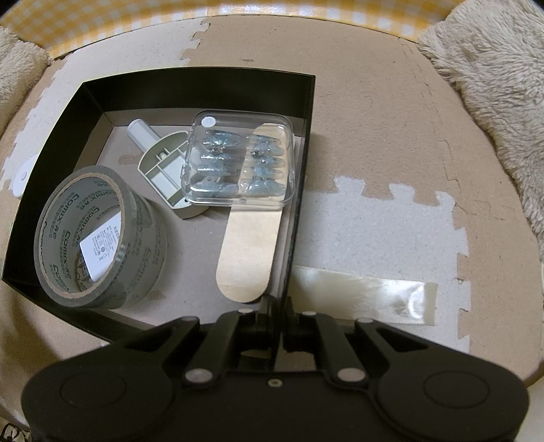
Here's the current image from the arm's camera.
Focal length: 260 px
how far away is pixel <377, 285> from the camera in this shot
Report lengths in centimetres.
Estimated at 17.1 centimetres.
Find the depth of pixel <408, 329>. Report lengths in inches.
It's about 6.4 inches away.
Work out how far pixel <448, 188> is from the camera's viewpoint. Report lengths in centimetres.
It's about 20.2 centimetres away.
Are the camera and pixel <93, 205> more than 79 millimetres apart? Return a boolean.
True
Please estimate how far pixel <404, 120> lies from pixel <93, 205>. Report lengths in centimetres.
29.6 centimetres or so.
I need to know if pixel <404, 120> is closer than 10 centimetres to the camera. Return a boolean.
False
